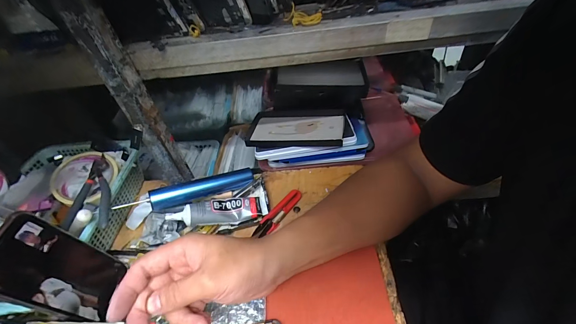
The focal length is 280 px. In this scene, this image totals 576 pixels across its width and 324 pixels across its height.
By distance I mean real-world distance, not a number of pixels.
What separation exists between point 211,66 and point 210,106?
17.61 inches

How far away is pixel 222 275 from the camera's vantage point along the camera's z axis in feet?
0.78

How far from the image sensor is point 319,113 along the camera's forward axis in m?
0.52

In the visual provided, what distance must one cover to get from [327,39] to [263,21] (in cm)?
8.5

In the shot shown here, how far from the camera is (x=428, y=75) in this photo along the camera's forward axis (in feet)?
2.36

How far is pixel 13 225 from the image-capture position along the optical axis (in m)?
0.27

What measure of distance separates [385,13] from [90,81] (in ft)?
1.22

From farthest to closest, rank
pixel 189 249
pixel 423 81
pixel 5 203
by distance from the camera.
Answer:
pixel 423 81, pixel 5 203, pixel 189 249

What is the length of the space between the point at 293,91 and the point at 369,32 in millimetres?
211

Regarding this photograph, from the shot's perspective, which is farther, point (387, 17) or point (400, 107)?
point (400, 107)

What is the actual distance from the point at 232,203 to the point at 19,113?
577 mm

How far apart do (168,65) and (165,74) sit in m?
0.02

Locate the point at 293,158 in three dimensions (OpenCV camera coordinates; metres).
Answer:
(0.009, -0.007, 0.491)

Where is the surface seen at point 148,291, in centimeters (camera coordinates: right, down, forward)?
(-12.6, 11.6, 25.0)

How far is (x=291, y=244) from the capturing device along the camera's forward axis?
0.913 ft

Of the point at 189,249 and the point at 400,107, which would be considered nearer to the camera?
the point at 189,249

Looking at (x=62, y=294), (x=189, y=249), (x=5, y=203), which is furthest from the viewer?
(x=5, y=203)

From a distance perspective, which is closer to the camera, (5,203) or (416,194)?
(416,194)

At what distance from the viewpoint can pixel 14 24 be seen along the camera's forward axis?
33.6 cm

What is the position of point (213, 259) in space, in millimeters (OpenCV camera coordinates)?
(-65, 86, 244)

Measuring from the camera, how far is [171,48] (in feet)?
1.07

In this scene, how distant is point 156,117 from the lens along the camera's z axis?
38.2cm

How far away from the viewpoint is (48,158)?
0.47 meters
